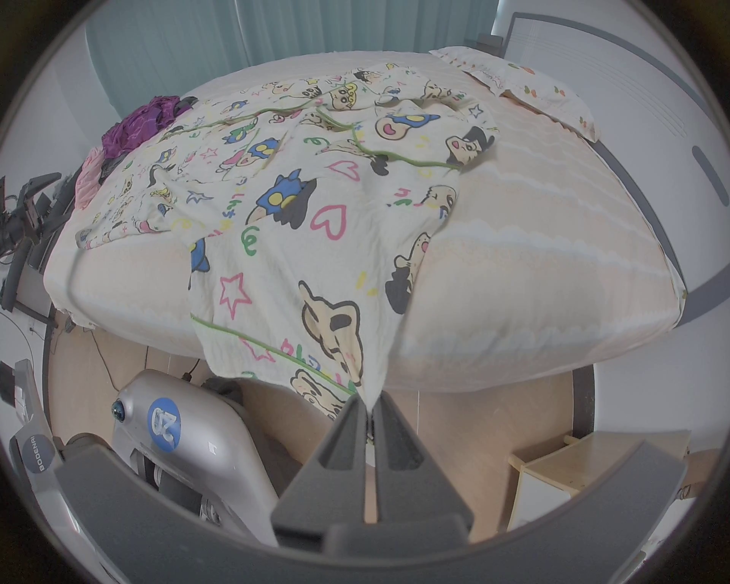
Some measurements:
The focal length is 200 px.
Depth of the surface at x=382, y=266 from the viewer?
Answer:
approximately 9.5 centimeters
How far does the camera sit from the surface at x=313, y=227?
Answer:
approximately 9.7 centimeters
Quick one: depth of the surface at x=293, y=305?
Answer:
approximately 9.6 centimeters
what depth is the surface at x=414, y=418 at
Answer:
approximately 42.7 centimeters
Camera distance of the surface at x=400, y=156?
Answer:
approximately 13.4 centimeters
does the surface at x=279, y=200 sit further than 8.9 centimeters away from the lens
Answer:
yep
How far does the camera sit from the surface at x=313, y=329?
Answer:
approximately 9.3 centimeters
